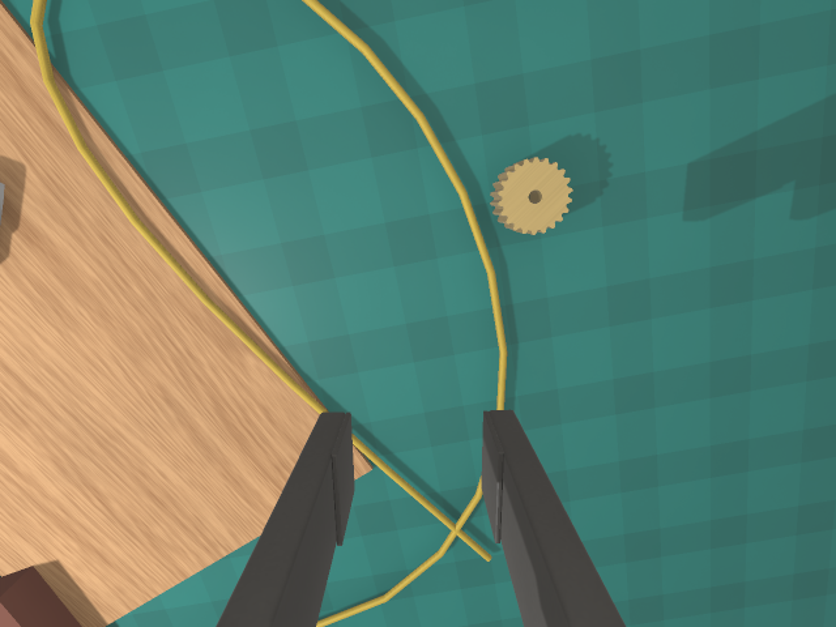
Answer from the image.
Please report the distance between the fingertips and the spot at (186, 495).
roughly 0.188m
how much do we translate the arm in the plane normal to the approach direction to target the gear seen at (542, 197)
0.052m right, 0.064m up
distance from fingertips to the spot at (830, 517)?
roughly 0.284m
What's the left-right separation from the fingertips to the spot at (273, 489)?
0.077m left
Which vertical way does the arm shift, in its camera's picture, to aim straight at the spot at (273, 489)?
down
